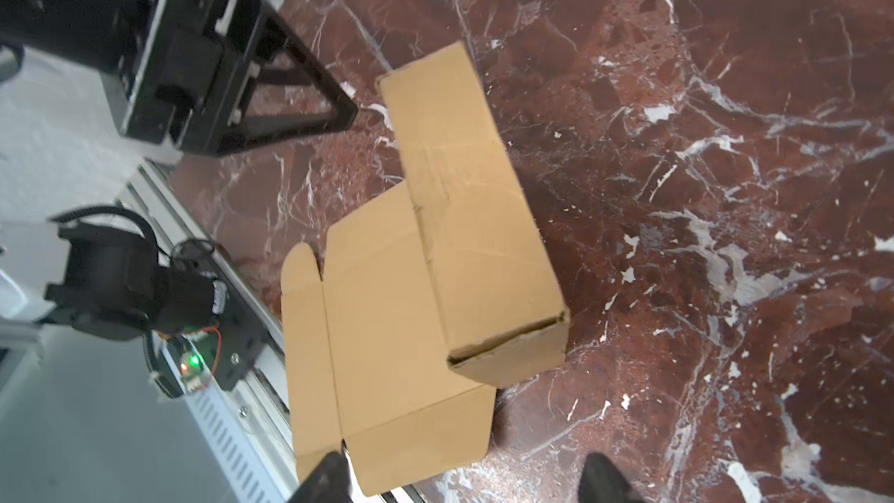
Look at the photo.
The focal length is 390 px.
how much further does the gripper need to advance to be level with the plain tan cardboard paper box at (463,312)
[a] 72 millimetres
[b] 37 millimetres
a
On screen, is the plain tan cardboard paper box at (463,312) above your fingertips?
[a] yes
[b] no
a
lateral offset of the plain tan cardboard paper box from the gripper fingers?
4 millimetres right
